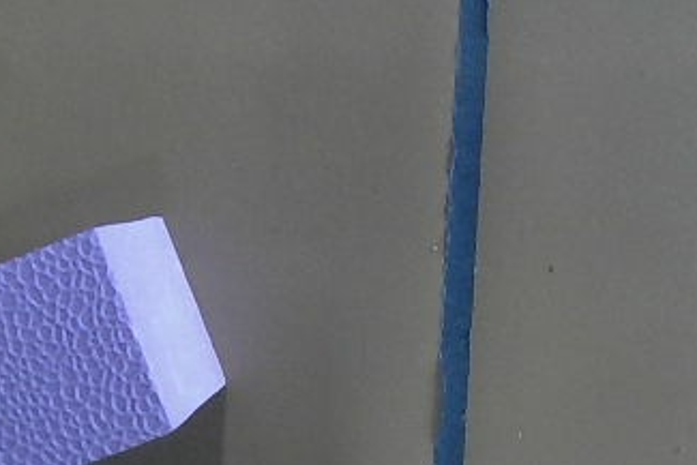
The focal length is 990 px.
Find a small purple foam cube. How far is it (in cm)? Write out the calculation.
Pixel: (65, 354)
Edges: (28, 255), (104, 455)
Apparent span = sqrt((104 - 28)^2 + (455 - 255)^2) = 214 px
Physical span: about 6.0 cm
Depth = focal length * physical span / apparent span = 990 * 6.0 / 214 = 27.8 cm
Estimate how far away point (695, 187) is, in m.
0.328
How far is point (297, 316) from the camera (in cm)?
33.4
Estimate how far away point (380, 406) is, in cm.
33.4
